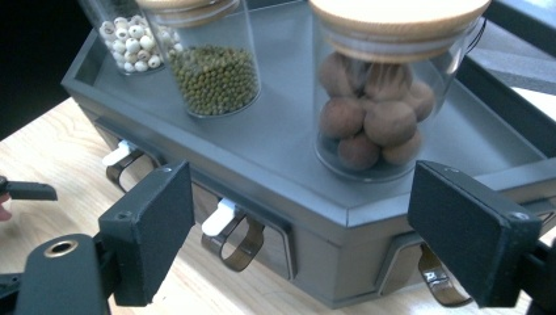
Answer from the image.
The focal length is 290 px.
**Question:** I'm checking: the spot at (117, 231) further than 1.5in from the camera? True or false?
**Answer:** true

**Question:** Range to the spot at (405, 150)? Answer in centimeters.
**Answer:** roughly 13.7cm

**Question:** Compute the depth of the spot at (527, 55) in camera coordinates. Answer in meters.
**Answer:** roughly 1.352m

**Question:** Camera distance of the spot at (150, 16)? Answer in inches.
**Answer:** roughly 6.2in

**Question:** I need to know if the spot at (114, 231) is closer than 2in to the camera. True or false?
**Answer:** false

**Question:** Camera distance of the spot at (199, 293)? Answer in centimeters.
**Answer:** roughly 25.4cm

